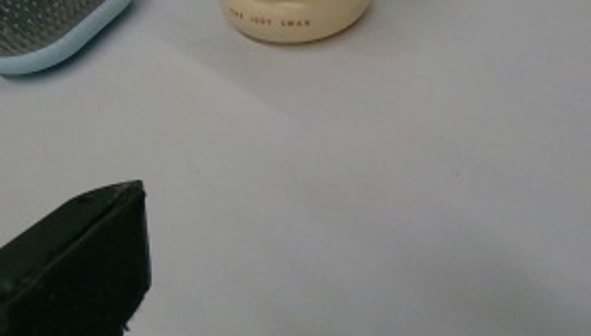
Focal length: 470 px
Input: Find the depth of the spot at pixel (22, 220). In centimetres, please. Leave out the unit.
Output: 23.4
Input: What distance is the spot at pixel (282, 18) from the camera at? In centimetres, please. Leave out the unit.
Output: 27.8
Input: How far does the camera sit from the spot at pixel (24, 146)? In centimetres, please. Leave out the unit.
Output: 26.8
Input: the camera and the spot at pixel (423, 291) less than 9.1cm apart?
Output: No.
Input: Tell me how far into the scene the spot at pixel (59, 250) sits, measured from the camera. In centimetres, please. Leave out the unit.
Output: 6.6
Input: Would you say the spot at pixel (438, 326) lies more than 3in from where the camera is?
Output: Yes.
